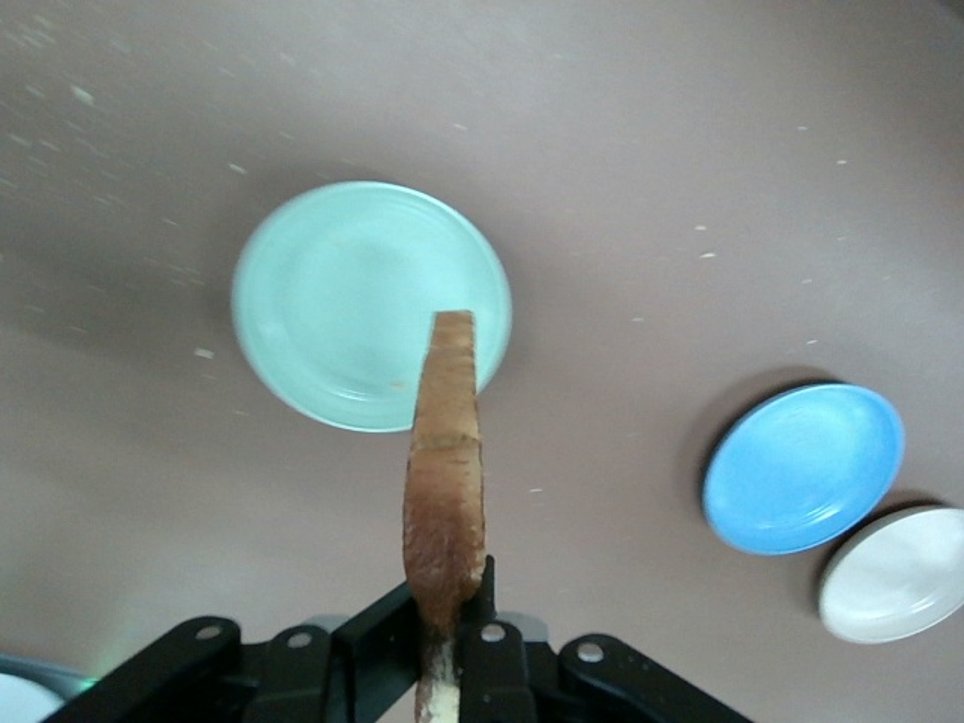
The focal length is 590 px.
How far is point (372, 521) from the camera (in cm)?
56.1
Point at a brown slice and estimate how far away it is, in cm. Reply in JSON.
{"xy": [443, 482], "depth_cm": 13.3}
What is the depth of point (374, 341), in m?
0.47
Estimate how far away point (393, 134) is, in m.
0.41
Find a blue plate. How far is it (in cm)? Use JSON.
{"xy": [808, 463], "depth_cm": 57.4}
